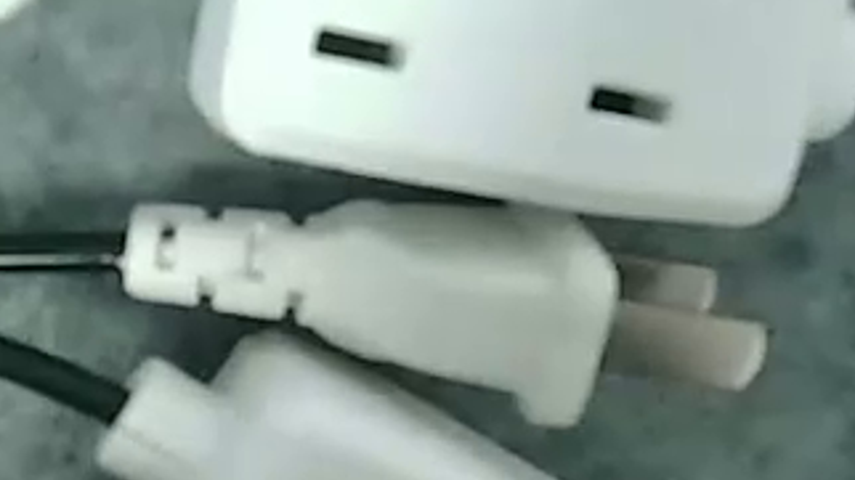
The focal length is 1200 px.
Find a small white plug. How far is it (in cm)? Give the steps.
Location: (489, 295)
Opposite edges: (421, 370), (472, 208)
Size in the image = √((472 − 421)² + (370 − 208)²) = 170 px
Real size ≈ 1.4 cm
Distance from the camera = focal length × real size / size in the image = 1200 × 1.4 / 170 = 9.9 cm
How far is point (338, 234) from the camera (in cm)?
9.4
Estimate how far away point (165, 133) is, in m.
0.104
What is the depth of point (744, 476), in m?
0.125
